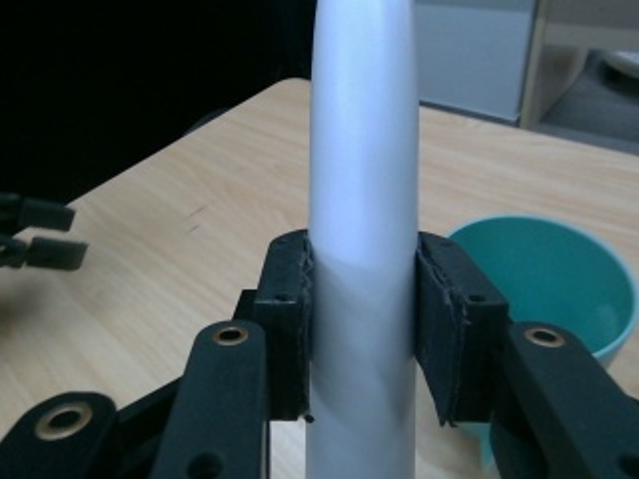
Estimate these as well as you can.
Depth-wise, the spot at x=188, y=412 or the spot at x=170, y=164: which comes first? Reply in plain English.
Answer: That's the spot at x=188, y=412.
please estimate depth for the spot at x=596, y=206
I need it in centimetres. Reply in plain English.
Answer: The camera is 35.7 cm from the spot at x=596, y=206.
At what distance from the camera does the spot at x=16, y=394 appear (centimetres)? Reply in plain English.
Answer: It's about 30.8 cm away.
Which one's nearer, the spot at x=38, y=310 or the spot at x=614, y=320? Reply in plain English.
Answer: The spot at x=614, y=320 is closest.
